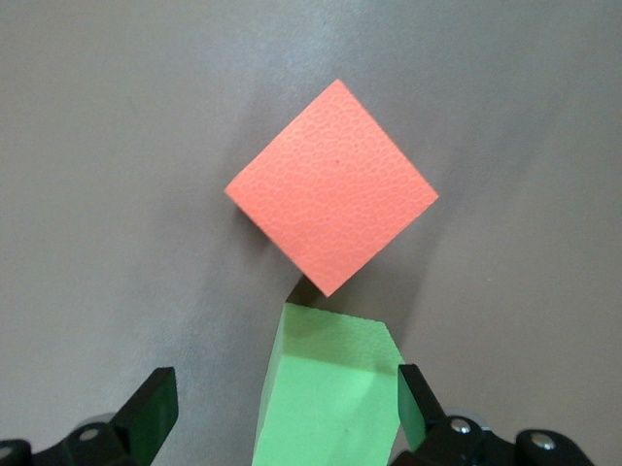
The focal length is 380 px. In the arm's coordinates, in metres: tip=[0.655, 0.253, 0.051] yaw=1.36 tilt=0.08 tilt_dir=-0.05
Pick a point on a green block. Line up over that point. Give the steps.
Green block: pixel (328, 397)
Spot straight below the gripper: (288, 371)
Error right in the image: about 0.017 m
Error up in the image: about -0.007 m
Image right, in the arm's axes = (cos(yaw), sin(yaw)) = (cos(1.36), sin(1.36)) = (0.209, 0.978)
Image up, in the arm's axes = (-sin(yaw), cos(yaw)) = (-0.978, 0.209)
Move = error right * image right + error up * image up = 0.017 * (0.209, 0.978) + (-0.007) * (-0.978, 0.209) = (0.010, 0.015) m
Target = tip + move = (0.655, 0.253) + (0.010, 0.015) = (0.665, 0.268) m
Length of the move = sqrt(0.010^2 + 0.015^2) = 0.018 m
Lined up before the move (within 0.02 m)? 0.018 < 0.02, so yes
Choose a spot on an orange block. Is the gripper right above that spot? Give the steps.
Orange block: pixel (331, 189)
Spot straight below the gripper: (288, 371)
Error right in the image: about 0.019 m
Error up in the image: about 0.080 m
Image right, in the arm's axes = (cos(yaw), sin(yaw)) = (cos(1.36), sin(1.36)) = (0.209, 0.978)
Image up, in the arm's axes = (-sin(yaw), cos(yaw)) = (-0.978, 0.209)
Move = error right * image right + error up * image up = 0.019 * (0.209, 0.978) + 0.080 * (-0.978, 0.209) = (-0.074, 0.035) m
Target = tip + move = (0.655, 0.253) + (-0.074, 0.035) = (0.581, 0.288) m
Length of the move = sqrt((-0.074)^2 + 0.035^2) = 0.082 m
Lined up (within 0.02 m)? 0.082 >= 0.02, so no
